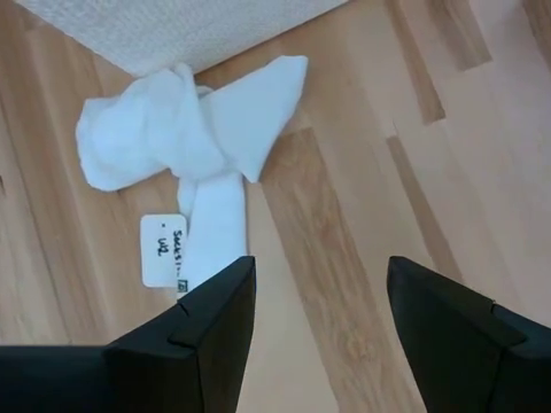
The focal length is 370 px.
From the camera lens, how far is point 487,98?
24.1cm

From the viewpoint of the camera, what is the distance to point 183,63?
0.220 meters

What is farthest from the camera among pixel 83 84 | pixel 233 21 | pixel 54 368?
pixel 83 84

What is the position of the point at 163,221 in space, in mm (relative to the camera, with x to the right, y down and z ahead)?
(-75, 10, 253)

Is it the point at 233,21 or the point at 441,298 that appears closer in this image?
the point at 441,298

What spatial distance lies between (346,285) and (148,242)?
0.135m

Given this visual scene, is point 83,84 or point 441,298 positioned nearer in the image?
point 441,298

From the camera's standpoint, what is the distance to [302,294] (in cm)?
24.2

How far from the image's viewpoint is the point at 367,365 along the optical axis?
9.17 inches

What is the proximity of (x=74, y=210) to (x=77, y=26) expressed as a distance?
5.41 inches

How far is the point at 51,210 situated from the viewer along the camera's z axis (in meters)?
0.267

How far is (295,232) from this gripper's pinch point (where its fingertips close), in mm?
137

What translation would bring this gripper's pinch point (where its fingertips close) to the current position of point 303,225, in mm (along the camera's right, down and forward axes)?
(5, -8, 137)

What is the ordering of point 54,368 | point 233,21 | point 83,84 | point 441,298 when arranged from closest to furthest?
1. point 54,368
2. point 441,298
3. point 233,21
4. point 83,84

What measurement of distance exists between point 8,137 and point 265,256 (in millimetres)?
208

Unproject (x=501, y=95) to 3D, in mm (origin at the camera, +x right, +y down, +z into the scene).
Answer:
(149, -73, 240)

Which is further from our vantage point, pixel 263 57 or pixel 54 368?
pixel 263 57

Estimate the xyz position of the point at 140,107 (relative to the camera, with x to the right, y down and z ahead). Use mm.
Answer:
(-77, -57, 216)

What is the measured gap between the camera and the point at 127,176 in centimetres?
23.9

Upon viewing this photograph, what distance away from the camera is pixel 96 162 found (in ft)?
0.758

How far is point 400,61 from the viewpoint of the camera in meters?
0.249

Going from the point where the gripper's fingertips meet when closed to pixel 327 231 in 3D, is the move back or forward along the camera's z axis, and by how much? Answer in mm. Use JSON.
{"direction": "forward", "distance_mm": 135}

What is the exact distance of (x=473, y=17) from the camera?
0.246m

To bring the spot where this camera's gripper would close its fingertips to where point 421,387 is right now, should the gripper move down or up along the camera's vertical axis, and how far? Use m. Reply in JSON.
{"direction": "down", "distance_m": 0.021}

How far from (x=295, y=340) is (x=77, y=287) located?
15.4cm

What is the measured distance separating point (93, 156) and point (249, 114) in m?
0.099

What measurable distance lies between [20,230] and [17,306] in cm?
5.4
